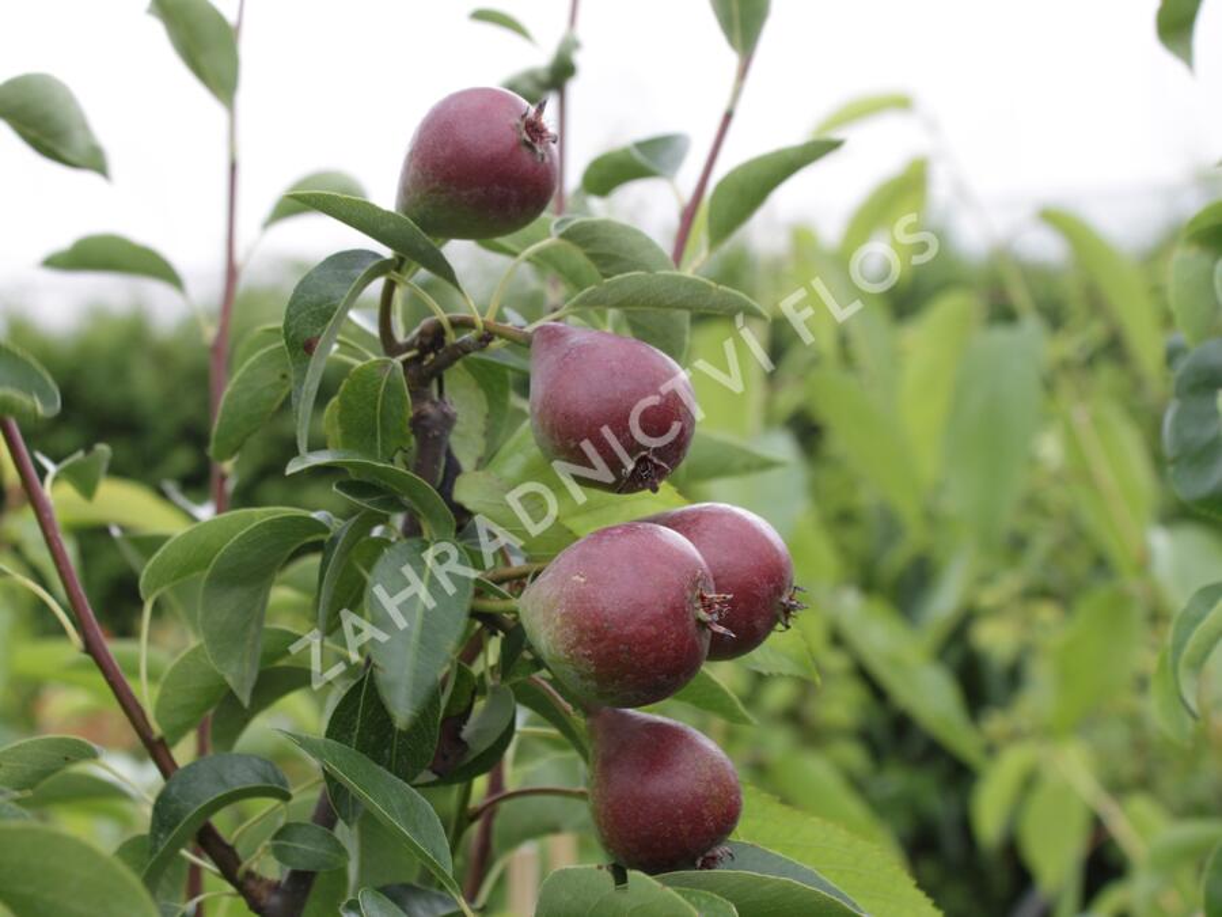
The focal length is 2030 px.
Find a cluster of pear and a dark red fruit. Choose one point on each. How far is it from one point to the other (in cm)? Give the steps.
Cluster of pear: pixel (615, 572), depth ≈ 51.1 cm
Dark red fruit: pixel (623, 614), depth ≈ 50.9 cm
Gap in the image plane ≈ 1.1 cm
Depth gap = 51.1 − 50.9 = 0.2 cm
Total distance = √(gap in the image plane² + depth gap²) = √(1.1² + 0.2²) = 1.1 cm
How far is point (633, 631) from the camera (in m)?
0.508
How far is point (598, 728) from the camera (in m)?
0.565
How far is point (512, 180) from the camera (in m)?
0.554
